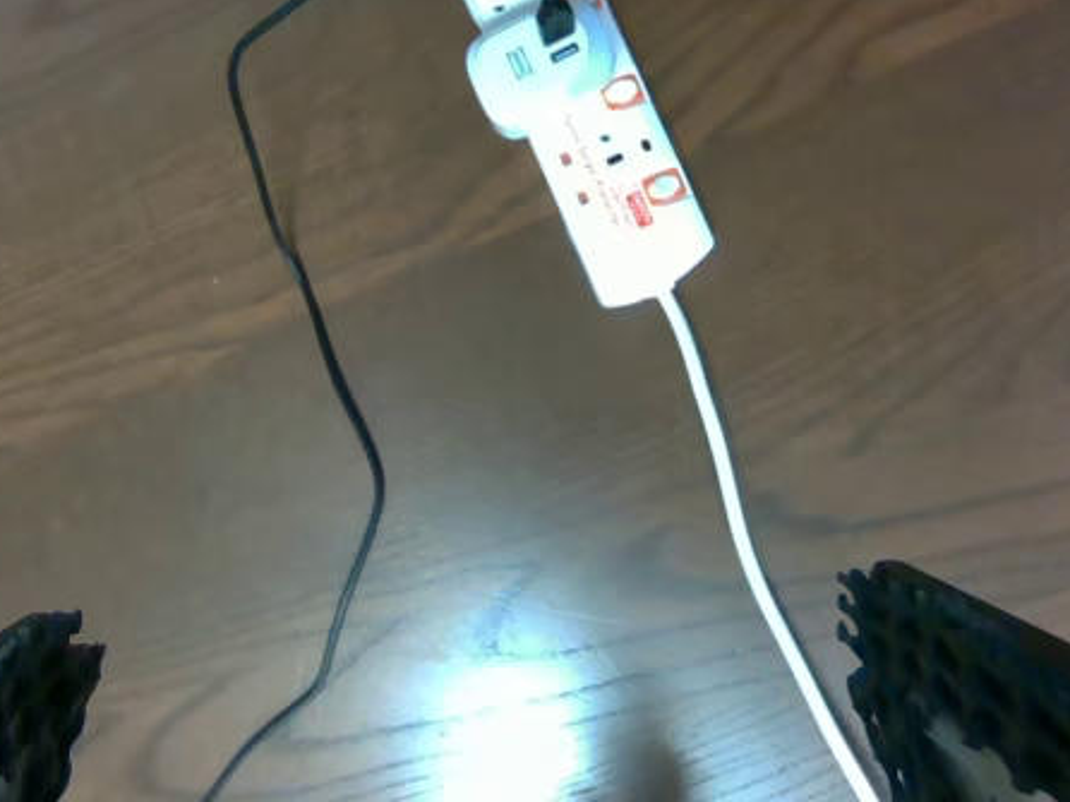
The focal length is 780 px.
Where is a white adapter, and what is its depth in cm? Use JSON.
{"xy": [564, 94], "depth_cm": 37.4}
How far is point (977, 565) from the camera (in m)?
0.392
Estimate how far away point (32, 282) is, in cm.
48.9
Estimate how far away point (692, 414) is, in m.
0.417
